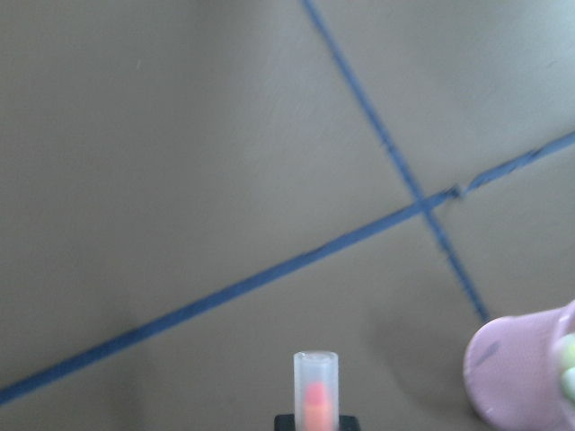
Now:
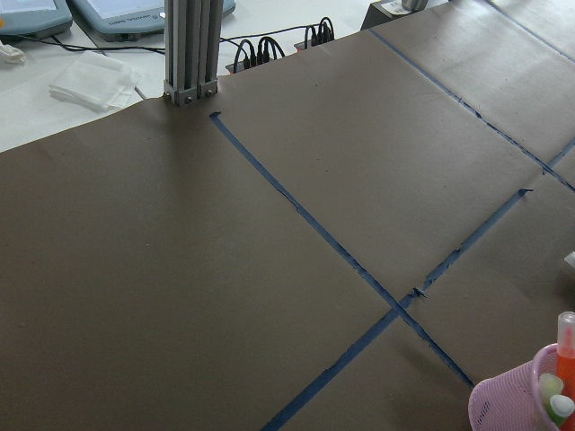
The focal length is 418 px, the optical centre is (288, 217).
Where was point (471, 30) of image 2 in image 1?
out of view
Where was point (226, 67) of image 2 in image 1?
out of view
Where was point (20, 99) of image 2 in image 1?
out of view
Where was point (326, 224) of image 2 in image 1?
[363, 82]
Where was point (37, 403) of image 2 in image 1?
out of view
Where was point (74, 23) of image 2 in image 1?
out of view
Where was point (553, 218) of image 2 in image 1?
out of view
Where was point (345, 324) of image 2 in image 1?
[344, 208]
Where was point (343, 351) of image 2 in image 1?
[331, 238]
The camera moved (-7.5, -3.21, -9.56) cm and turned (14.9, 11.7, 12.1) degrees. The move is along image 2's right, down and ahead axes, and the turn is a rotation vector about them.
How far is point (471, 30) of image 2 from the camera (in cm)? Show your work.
Match in image 1: out of view, so can't triangulate
Depth ≈ 88.3 cm
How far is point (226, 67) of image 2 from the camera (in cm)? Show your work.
Match in image 1: out of view, so can't triangulate
Depth ≈ 76.7 cm
